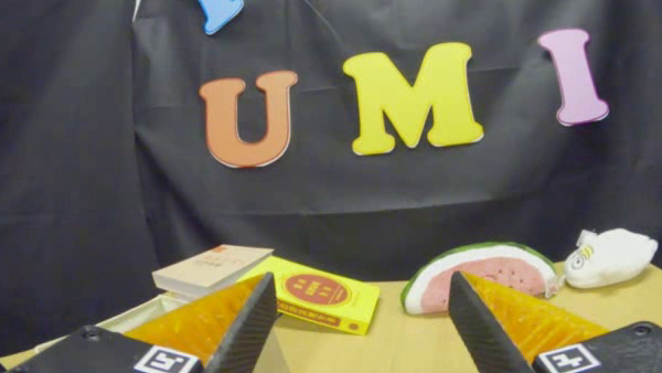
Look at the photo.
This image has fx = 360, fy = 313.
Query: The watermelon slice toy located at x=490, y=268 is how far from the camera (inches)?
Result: Approximately 24.2 in
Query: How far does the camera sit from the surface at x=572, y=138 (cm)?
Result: Approximately 80.1 cm
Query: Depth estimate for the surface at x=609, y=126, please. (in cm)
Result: Approximately 76.3 cm
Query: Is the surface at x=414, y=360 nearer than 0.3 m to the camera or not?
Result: No
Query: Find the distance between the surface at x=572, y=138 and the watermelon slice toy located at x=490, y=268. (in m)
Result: Approximately 0.512 m
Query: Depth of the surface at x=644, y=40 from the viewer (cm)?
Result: Approximately 63.8 cm
